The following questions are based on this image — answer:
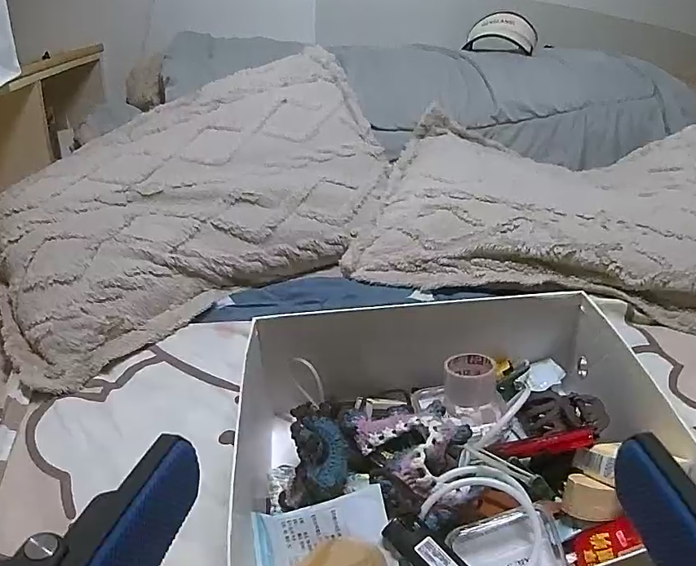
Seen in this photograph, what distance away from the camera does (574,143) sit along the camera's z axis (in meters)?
0.90

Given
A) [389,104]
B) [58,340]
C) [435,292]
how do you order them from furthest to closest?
[389,104], [435,292], [58,340]

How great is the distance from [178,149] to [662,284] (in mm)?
691

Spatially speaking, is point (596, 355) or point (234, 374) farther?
point (234, 374)

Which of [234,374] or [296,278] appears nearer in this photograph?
[234,374]

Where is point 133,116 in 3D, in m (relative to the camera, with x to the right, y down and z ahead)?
(-0.391, -0.297, 0.810)

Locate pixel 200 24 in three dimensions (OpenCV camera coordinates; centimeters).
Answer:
(-37.9, -63.3, 108.9)

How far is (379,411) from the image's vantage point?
41.9 centimetres

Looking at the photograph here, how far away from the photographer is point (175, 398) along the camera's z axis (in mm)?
484

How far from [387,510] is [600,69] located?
101.7 cm

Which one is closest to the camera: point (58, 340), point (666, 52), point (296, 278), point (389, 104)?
point (58, 340)

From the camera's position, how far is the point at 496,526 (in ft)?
0.93

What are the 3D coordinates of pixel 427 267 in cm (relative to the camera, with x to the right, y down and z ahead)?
(10.2, -2.0, 63.4)

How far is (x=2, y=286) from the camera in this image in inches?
21.49

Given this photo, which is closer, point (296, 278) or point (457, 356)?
point (457, 356)

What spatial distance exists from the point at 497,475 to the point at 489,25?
1.00 metres

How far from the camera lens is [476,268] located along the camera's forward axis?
2.037ft

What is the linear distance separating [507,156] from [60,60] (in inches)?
37.08

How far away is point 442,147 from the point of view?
837 millimetres

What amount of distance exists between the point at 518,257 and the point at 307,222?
0.30 meters

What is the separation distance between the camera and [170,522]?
0.10 m

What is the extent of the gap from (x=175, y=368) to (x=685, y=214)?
70.3 centimetres

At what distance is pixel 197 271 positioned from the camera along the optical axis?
0.61 meters
